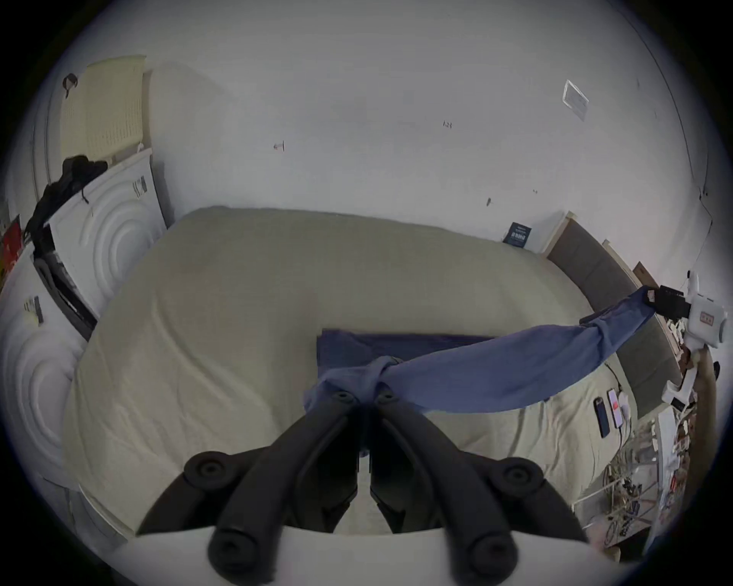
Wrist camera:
In this photo, of the surface at x=240, y=226 and the surface at x=273, y=290, the one closer to the camera is the surface at x=273, y=290.
The surface at x=371, y=294 is at a depth of 21.8 inches.
In this image, the depth of the surface at x=537, y=222 is roughly 38.7 inches.
The surface at x=292, y=237 and the surface at x=538, y=185 differ in depth, and the closer of them is the surface at x=292, y=237.
The distance between the camera and the surface at x=294, y=150 comes out to 28.0 inches.
